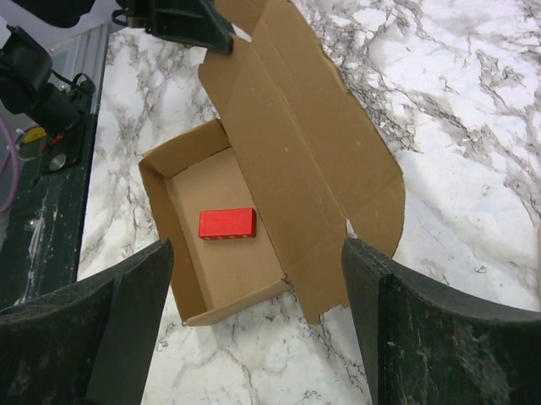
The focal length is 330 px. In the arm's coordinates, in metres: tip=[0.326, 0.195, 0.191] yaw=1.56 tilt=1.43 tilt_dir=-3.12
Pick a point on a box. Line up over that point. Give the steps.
Box: pixel (293, 151)
Going straight down, the gripper lands at: (302, 308)
Offset right in the image ≈ 0.011 m, ignoring height (the point only appears left of the landing spot because of the viewpoint)
Offset up in the image ≈ 0.095 m
Image right, in the arm's axes = (cos(yaw), sin(yaw)) = (cos(1.56), sin(1.56)) = (0.011, 1.000)
Image up, in the arm's axes = (-sin(yaw), cos(yaw)) = (-1.000, 0.011)
Move = offset right · image right + offset up · image up = 0.011 · (0.011, 1.000) + 0.095 · (-1.000, 0.011) = (-0.095, 0.012) m
New position = tip + move = (0.326, 0.195) + (-0.095, 0.012) = (0.231, 0.207) m
Distance to move = √((-0.095)² + 0.012²) = 0.096 m
Lined up already (within 0.02 m)? 0.096 ≥ 0.02, so no
